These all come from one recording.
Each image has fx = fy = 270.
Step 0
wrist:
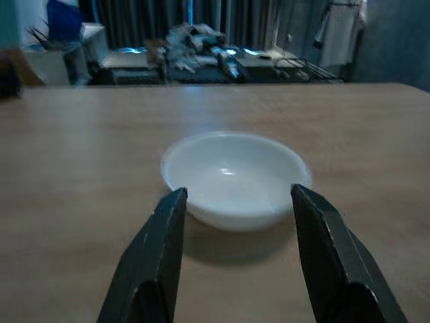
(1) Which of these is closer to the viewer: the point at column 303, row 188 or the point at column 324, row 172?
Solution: point at column 303, row 188
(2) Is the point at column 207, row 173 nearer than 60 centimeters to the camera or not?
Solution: yes
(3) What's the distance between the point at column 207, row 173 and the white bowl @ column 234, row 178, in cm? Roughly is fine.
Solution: 3
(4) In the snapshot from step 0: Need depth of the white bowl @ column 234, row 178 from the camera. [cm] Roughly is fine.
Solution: 31
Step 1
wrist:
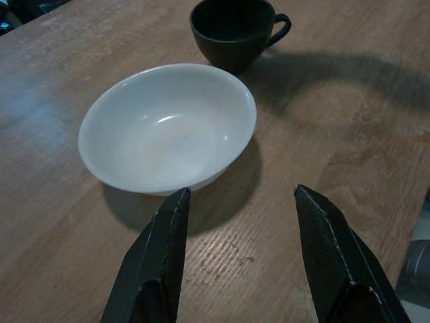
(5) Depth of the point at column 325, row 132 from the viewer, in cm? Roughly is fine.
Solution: 28
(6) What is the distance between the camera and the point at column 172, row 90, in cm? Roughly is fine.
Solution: 29
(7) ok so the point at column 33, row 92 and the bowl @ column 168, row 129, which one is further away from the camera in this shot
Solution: point at column 33, row 92
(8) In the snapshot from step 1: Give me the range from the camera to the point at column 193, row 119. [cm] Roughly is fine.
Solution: 29
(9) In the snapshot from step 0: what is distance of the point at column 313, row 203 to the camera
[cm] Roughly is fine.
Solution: 9
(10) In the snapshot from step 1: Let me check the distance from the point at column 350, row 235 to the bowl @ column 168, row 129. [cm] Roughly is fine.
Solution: 23
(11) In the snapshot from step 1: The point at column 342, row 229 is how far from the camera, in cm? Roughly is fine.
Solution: 8
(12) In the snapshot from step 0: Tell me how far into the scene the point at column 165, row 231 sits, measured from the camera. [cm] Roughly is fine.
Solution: 8
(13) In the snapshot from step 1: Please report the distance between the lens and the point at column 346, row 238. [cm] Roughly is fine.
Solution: 8
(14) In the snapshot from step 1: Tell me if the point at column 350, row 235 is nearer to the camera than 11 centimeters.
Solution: yes
